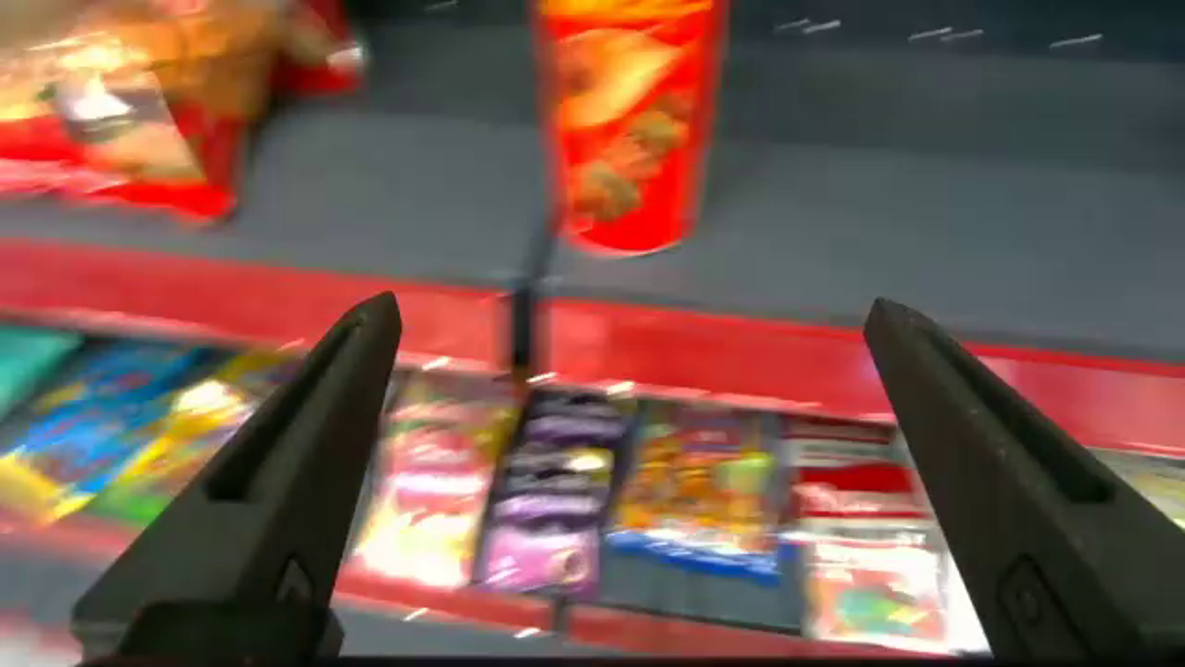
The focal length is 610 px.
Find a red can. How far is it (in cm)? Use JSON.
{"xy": [630, 112], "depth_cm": 23.3}
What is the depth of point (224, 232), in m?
0.302
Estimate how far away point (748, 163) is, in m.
0.334
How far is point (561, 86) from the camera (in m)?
0.238
